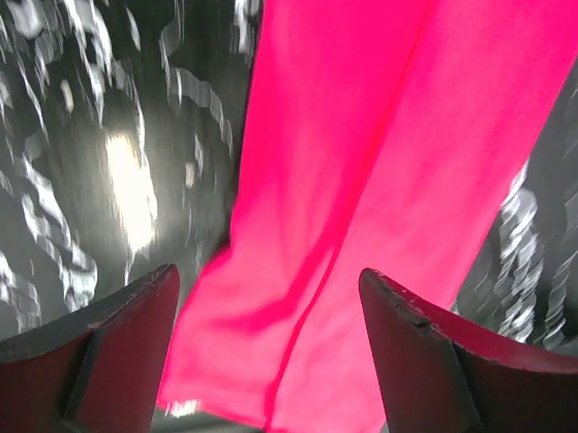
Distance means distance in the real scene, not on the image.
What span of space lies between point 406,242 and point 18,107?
11.21 inches

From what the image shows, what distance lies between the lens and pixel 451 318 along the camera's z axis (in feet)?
0.316

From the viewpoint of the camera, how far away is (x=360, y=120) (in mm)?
277

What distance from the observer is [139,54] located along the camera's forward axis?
0.830 feet

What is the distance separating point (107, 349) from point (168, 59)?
0.719 ft

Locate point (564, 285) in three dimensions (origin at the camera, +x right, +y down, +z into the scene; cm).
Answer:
(23.7, 6.0, 35.1)

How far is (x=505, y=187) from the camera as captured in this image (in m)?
0.316

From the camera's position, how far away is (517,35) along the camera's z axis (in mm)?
279

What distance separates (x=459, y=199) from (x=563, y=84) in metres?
0.109

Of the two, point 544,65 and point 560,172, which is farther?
point 560,172

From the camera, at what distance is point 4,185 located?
261 millimetres

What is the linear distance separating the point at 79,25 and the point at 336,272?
0.239 meters

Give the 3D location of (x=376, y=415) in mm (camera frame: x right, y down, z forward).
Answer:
(75, 171, 342)

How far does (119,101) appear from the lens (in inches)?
10.18

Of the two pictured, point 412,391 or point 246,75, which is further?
point 246,75

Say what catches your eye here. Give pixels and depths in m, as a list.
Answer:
- red cloth [376,180]: 0.294 m

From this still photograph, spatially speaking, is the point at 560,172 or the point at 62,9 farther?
the point at 560,172

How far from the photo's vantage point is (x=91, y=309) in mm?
96
